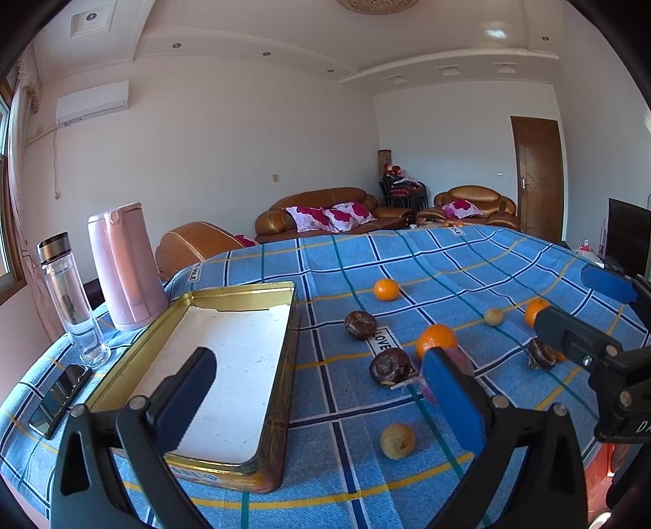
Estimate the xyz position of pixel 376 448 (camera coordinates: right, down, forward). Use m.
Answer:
(0.045, 0.131, 0.156)

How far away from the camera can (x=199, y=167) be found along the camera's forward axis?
2.188 m

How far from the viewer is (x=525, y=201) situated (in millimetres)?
2819

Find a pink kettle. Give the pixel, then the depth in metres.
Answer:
(125, 265), 0.304 metres

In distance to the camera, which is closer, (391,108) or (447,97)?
(447,97)

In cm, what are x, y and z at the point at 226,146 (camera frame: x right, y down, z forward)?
(-101.4, -145.2, 233.8)

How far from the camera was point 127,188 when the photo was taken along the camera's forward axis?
1.709 meters

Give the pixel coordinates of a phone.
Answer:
(61, 400)

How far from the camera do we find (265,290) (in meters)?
0.371

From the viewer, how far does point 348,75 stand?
119.62 inches

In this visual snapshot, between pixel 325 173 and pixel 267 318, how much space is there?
343.3 centimetres

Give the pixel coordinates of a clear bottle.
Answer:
[70,301]

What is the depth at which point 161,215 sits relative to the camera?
202.7cm

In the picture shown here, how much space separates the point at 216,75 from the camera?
195.7 cm

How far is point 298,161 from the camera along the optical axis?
3060 mm

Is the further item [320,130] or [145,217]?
[320,130]

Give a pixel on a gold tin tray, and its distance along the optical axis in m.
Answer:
(228, 349), 0.295 m

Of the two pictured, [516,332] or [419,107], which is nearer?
[516,332]

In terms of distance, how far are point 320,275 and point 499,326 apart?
0.316 metres

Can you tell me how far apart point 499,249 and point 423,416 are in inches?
18.62

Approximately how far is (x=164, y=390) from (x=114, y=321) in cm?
46.1
